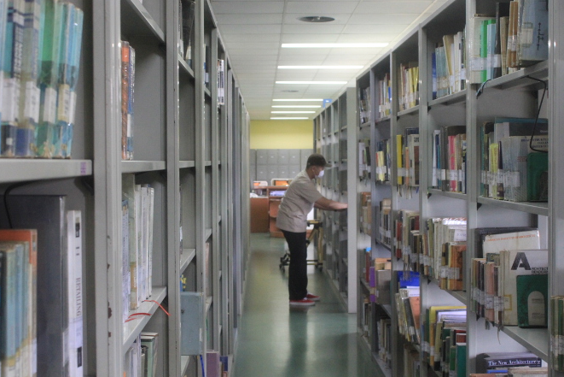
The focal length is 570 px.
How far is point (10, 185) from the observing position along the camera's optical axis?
3.09 feet

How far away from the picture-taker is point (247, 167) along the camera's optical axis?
374 inches

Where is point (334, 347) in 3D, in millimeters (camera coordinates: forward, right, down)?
(4989, 454, 1383)

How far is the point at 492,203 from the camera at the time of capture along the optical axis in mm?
2224

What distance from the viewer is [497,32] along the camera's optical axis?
2.21 metres

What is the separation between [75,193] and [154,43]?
86 centimetres

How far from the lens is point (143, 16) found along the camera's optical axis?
1.44 meters

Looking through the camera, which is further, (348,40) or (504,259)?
(348,40)

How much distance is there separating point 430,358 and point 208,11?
7.19 feet

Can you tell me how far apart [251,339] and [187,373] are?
9.28 feet

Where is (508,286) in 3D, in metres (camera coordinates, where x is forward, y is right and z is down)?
(2.09, 0.83, 0.36)

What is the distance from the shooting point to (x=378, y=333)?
4.59 metres

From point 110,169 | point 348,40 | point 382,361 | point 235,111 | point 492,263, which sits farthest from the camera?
point 348,40

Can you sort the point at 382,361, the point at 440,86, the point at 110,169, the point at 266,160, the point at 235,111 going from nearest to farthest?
the point at 110,169
the point at 440,86
the point at 382,361
the point at 235,111
the point at 266,160

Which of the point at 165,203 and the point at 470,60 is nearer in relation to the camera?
the point at 165,203

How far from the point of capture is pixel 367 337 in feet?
16.3

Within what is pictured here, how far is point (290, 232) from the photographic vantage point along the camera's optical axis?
6.41 metres

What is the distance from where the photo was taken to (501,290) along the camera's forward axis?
6.96 ft

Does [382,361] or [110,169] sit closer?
[110,169]

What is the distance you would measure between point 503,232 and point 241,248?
433cm

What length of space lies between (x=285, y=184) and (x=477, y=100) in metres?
13.3

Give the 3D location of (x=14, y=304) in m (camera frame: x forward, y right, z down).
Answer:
(0.79, -0.37, 0.16)

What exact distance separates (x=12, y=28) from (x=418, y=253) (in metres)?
2.80
